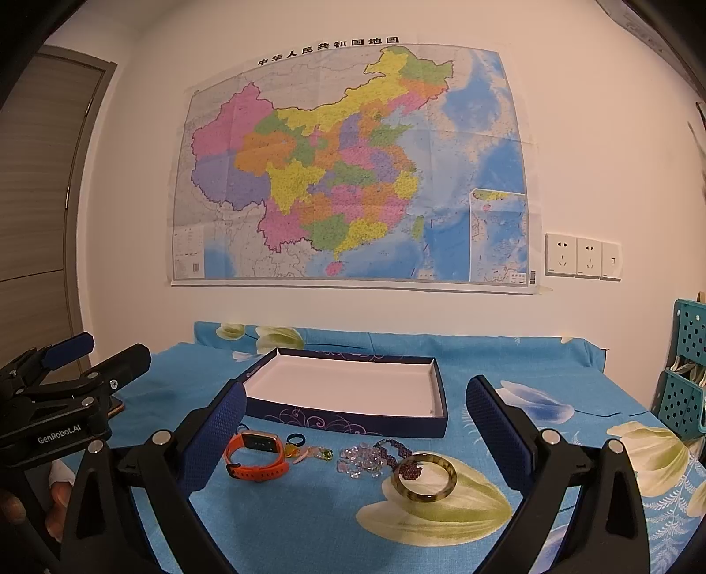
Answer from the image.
deeper of the open navy box @ (x=349, y=393) and the blue worktop @ (x=287, y=521)	The open navy box
camera depth of the point at (x=294, y=455)	0.25 m
depth order the orange watch @ (x=256, y=457) vs the point at (x=557, y=187) - farther	The point at (x=557, y=187)
camera proximity the point at (x=360, y=121) vs the point at (x=275, y=439)	The point at (x=275, y=439)
the point at (x=134, y=417) compared to the point at (x=418, y=525), nearer	The point at (x=418, y=525)
3D distance between the open navy box @ (x=349, y=393) and the point at (x=275, y=439)	0.16 m
estimated depth of the point at (x=450, y=295)	0.52 m
